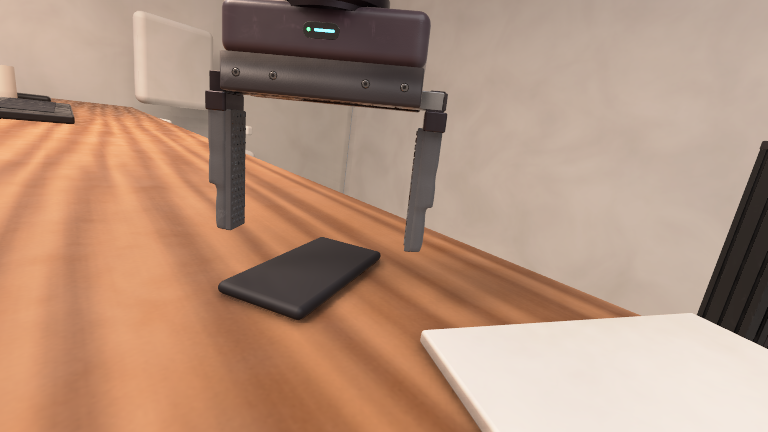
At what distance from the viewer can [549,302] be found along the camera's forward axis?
0.270m

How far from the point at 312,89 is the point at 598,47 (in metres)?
2.143

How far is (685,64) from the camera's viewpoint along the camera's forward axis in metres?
1.591

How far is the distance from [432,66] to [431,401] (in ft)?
9.194

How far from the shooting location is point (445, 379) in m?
0.170

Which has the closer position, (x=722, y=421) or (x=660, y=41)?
(x=722, y=421)

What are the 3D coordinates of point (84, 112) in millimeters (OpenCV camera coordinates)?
(-1127, -389, 1371)

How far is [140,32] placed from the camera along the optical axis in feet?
6.646

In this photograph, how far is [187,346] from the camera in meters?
0.168

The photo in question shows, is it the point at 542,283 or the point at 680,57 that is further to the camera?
the point at 680,57

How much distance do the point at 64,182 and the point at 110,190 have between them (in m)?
0.057

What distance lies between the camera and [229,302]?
0.210 m

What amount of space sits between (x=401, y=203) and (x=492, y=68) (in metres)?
1.217

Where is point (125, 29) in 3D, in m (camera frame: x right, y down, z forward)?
(-1.595, -1.151, 2.250)

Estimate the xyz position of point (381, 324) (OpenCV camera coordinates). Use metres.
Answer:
(-0.001, 0.062, 0.209)

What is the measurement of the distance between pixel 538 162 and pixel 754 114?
0.886 metres

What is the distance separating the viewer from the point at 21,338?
158 millimetres

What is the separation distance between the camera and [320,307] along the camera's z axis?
21.8cm

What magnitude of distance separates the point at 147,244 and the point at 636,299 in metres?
2.102

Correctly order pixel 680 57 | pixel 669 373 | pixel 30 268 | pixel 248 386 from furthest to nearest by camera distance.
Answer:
1. pixel 680 57
2. pixel 30 268
3. pixel 669 373
4. pixel 248 386

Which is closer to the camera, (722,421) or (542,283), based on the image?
(722,421)

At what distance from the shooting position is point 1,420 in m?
0.120

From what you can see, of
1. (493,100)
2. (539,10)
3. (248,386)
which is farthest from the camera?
(493,100)
